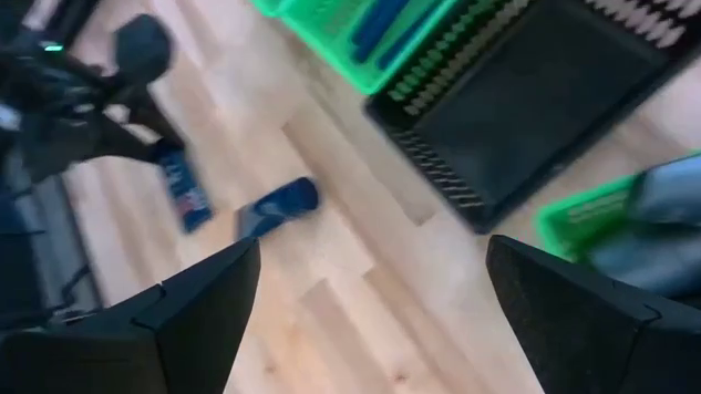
**The grey tube at (666, 208) is how far from the camera (centimetres)? Round it. Say it as you would aloud.**
Fourteen centimetres.

**The spot at pixel (215, 308) is how far from the camera (centimetres)? Round it. Say it as you would aloud.**
Eight centimetres.

**The spot at pixel (148, 314) is how far from the camera (centimetres)? Round it. Say it as you would aloud.**
Six centimetres.

**The spot at pixel (607, 158) is how far from the camera (centimetres)? Round it. Say it as you would aloud.**
Twenty-one centimetres.

**The spot at pixel (573, 258) is how far from the camera (centimetres)? Round it. Say it as you would aloud.**
Nineteen centimetres.

**The spot at pixel (251, 345) is how far from the camera (centimetres)? Round it. Say it as you would aloud.**
Thirty-two centimetres.

